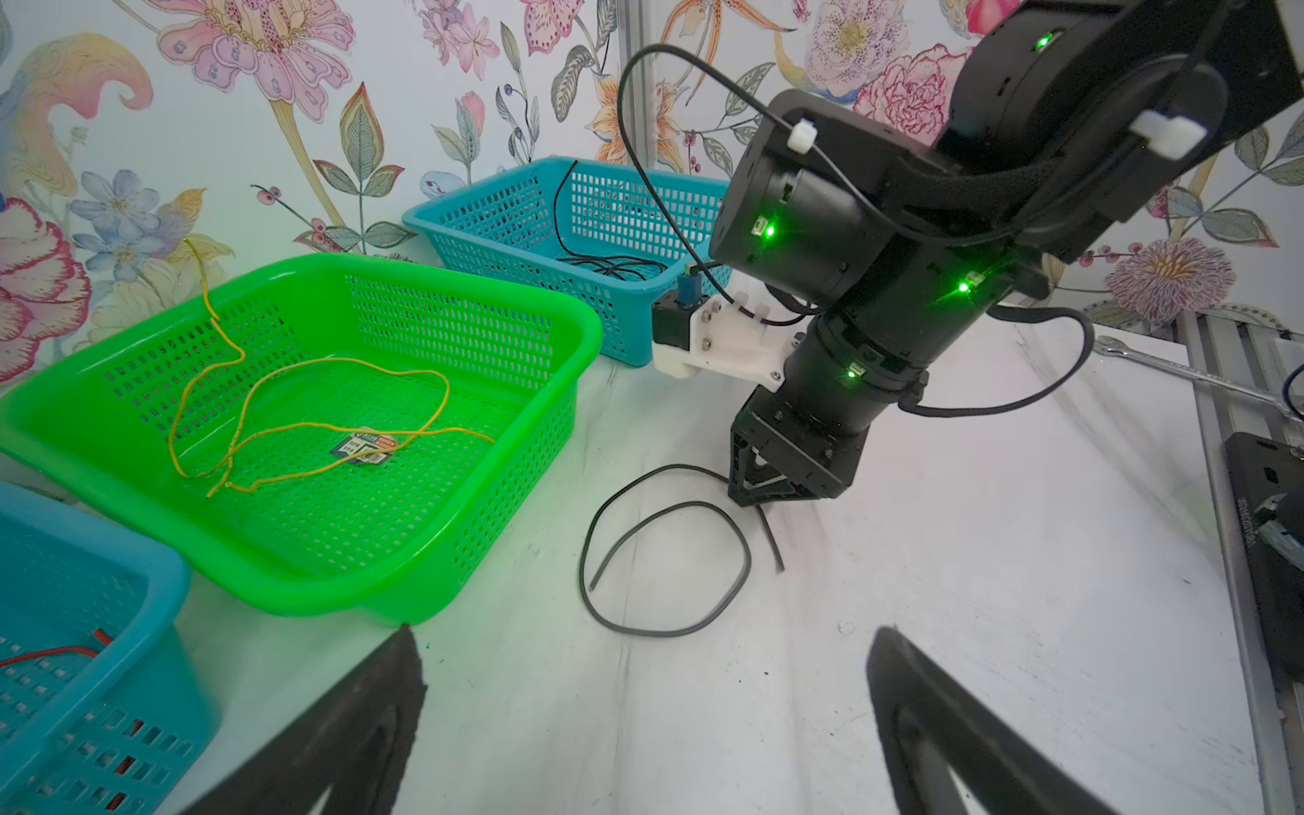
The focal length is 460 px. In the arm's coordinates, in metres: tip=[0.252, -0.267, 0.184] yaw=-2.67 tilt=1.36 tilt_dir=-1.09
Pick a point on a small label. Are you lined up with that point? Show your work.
Small label: at (377, 445)
Where the gripper would land if lowered straight down: below the image
Error right in the image: about -0.232 m
Error up in the image: about 0.235 m
Image right, in the arm's axes = (cos(yaw), sin(yaw)) = (cos(-2.67), sin(-2.67)) = (-0.891, -0.454)
Image up, in the arm's axes = (-sin(yaw), cos(yaw)) = (0.454, -0.891)
Move = error right * image right + error up * image up = -0.232 * (-0.891, -0.454) + 0.235 * (0.454, -0.891) = (0.313, -0.104) m
Target = tip + move = (0.252, -0.267) + (0.313, -0.104) = (0.565, -0.371) m
Distance to move = sqrt(0.313^2 + (-0.104)^2) = 0.330 m
Lined up (within 0.02 m)? 0.330 >= 0.02, so no
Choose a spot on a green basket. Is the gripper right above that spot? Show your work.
Green basket: at (373, 536)
Where the gripper would land if lowered straight down: below the image
Error right in the image: about -0.199 m
Error up in the image: about 0.153 m
Image right, in the arm's axes = (cos(yaw), sin(yaw)) = (cos(-2.67), sin(-2.67)) = (-0.891, -0.454)
Image up, in the arm's axes = (-sin(yaw), cos(yaw)) = (0.454, -0.891)
Move = error right * image right + error up * image up = -0.199 * (-0.891, -0.454) + 0.153 * (0.454, -0.891) = (0.247, -0.046) m
Target = tip + move = (0.252, -0.267) + (0.247, -0.046) = (0.499, -0.313) m
Distance to move = sqrt(0.247^2 + (-0.046)^2) = 0.251 m
Lined up (within 0.02 m)? 0.251 >= 0.02, so no
